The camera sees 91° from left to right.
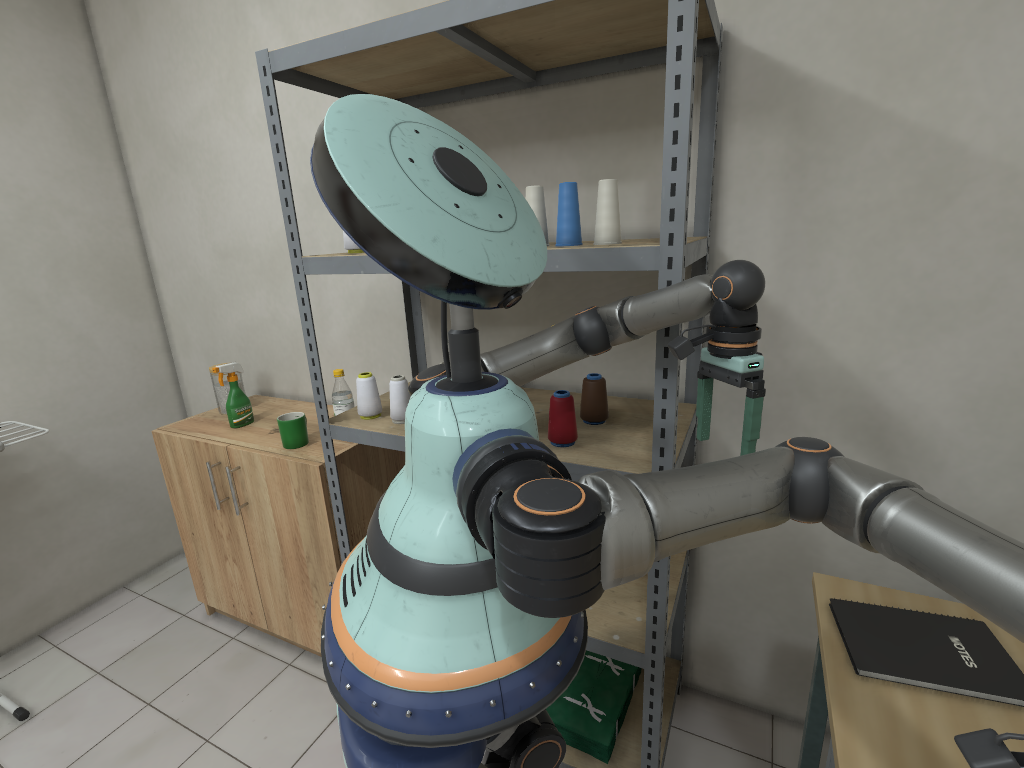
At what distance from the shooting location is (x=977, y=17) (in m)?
0.915

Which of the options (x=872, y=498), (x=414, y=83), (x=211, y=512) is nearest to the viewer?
(x=872, y=498)

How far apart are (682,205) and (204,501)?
1771 mm

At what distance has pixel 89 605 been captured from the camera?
209.2 centimetres

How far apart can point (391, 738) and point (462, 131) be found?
1.385 m

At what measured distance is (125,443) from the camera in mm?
2162

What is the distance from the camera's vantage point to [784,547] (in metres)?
1.337

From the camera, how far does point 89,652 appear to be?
6.066ft

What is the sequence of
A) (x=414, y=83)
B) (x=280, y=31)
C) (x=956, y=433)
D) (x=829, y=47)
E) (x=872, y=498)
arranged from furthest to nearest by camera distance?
(x=280, y=31) → (x=414, y=83) → (x=956, y=433) → (x=829, y=47) → (x=872, y=498)

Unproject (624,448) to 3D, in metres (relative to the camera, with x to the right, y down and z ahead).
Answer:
(0.242, 0.139, 1.080)

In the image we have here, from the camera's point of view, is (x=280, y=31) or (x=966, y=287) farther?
(x=280, y=31)

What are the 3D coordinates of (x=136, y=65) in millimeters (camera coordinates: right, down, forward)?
(-1404, -1191, 1881)

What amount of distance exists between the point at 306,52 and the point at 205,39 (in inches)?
40.96

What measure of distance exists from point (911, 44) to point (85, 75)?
264.3 cm

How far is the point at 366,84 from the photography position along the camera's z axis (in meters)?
1.302

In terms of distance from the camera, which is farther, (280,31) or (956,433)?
(280,31)

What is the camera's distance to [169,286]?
217.1 centimetres

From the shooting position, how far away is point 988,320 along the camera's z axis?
102.6 cm

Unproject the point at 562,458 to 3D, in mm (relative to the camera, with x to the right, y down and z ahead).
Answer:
(105, 155, 1048)

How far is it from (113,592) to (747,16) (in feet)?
9.799

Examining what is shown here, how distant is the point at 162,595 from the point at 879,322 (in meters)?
2.715

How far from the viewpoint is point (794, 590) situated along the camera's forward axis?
1.358 meters

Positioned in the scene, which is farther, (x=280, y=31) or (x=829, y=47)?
(x=280, y=31)
